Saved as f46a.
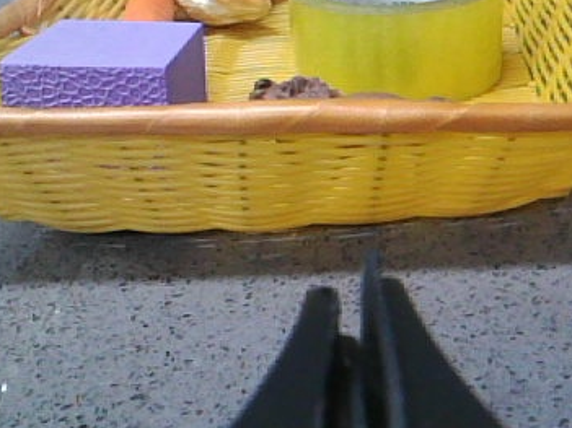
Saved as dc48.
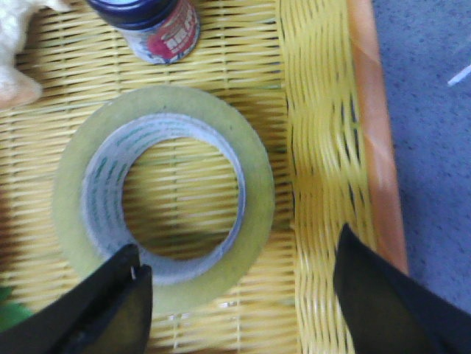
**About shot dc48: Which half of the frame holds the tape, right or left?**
left

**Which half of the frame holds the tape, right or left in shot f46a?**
right

